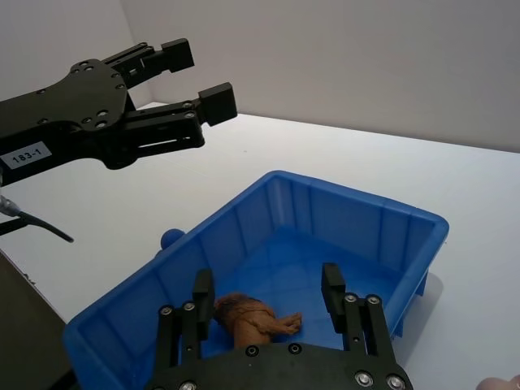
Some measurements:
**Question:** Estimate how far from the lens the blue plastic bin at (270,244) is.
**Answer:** The blue plastic bin at (270,244) has a depth from the camera of 35cm.

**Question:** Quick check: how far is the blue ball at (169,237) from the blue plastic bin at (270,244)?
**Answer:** The vector from the blue ball at (169,237) to the blue plastic bin at (270,244) has a length of 11cm.

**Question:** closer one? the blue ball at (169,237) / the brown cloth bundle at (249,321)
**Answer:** Measured from the camera, the closer of the blue ball at (169,237) and the brown cloth bundle at (249,321) is the brown cloth bundle.

